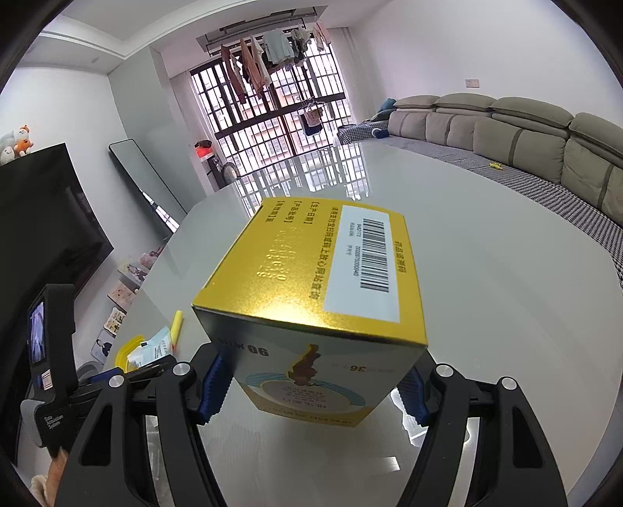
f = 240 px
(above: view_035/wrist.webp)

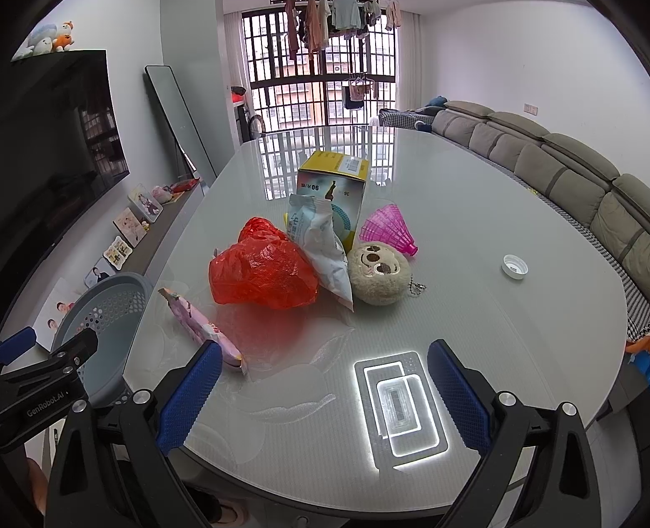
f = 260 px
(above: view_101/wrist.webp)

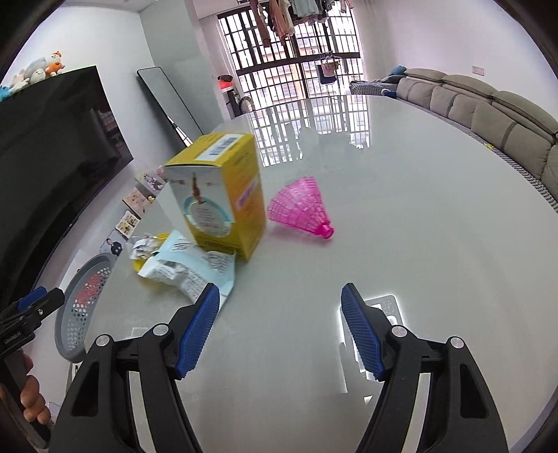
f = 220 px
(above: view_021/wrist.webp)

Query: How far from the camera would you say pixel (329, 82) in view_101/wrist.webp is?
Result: That's 324.9 cm.
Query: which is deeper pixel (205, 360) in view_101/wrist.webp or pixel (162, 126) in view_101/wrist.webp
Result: The farther one is pixel (162, 126) in view_101/wrist.webp.
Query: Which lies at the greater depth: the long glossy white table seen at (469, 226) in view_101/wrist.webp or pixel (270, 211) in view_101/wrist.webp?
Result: Farther: pixel (270, 211) in view_101/wrist.webp
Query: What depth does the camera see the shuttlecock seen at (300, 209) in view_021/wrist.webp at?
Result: That's 22.4 cm.
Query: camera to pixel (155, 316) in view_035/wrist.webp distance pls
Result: About 34.6 cm.
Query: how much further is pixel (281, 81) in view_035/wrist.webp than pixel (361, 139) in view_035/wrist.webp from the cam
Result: Estimated 41.0 cm.
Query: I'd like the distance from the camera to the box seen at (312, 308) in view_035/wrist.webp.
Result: That's 6.3 cm.
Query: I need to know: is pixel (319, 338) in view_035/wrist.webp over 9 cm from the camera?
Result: No
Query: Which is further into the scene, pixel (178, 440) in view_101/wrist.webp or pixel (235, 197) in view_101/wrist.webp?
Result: Pixel (235, 197) in view_101/wrist.webp is more distant.
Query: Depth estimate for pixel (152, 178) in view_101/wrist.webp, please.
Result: Depth: 145.3 cm.
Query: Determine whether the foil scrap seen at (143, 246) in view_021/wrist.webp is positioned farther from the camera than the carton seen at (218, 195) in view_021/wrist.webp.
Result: Yes
